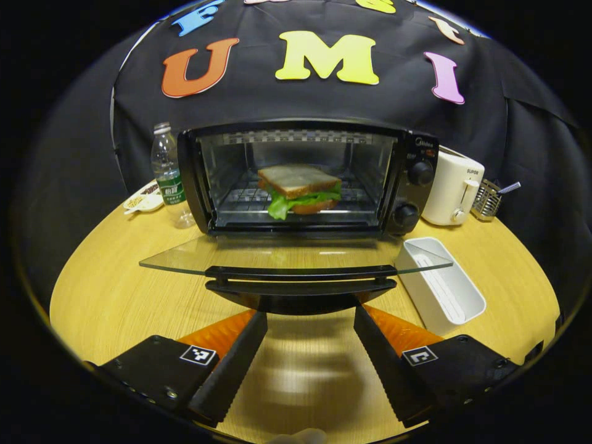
Q1. What is the depth value of the surface at (300, 207)? (Unit: millimetres) No need to be exact. Answer in a sentence.
A1. It's about 251 mm away.

Q2. What is the distance between the camera and the black electric oven at (304, 176)? (Unit: millimetres) No need to be exact. Tell me briefly.
A2. Approximately 283 mm.

Q3. Is the gap between the camera and the white tray at (440, 283) smaller than 90 mm?
A3. no

Q4. Camera distance of the white toaster at (452, 188)? (Unit: millimetres) No need to be exact. Tell me briefly.
A4. Depth: 249 mm.

